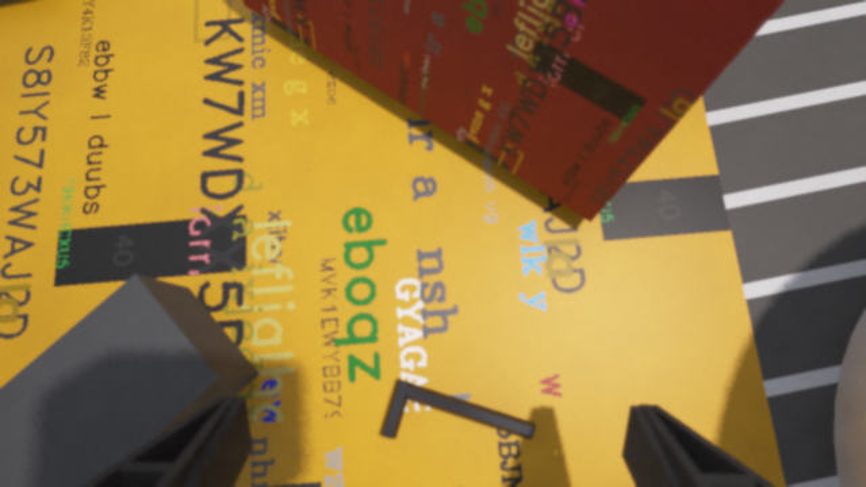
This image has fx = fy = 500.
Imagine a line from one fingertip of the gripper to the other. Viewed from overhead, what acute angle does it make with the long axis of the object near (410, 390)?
~16 deg.
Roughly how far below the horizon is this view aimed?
~77 deg.
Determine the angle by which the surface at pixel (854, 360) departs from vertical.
~12 deg.
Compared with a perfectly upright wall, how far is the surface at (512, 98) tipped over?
~15 deg.
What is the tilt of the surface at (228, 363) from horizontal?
~90 deg.
